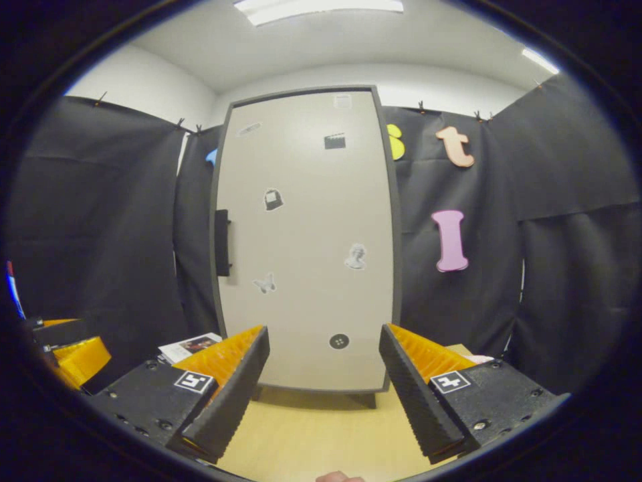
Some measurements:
Input: Which one is less deep in the scene, the card at pixel (189, 347) or the spot at pixel (385, 397)? Reply in plain English.
Output: The spot at pixel (385, 397).
Input: Which one is less deep in the scene, the spot at pixel (428, 229) or the spot at pixel (264, 129)? Reply in plain English.
Output: The spot at pixel (264, 129).
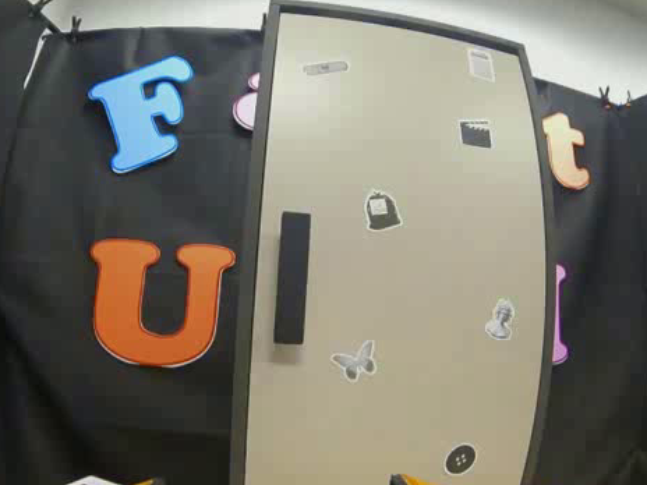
Input: Which one is less deep in the scene, the spot at pixel (64, 142) or the dark handle at pixel (292, 278)? Reply in plain English.
Output: The dark handle at pixel (292, 278).
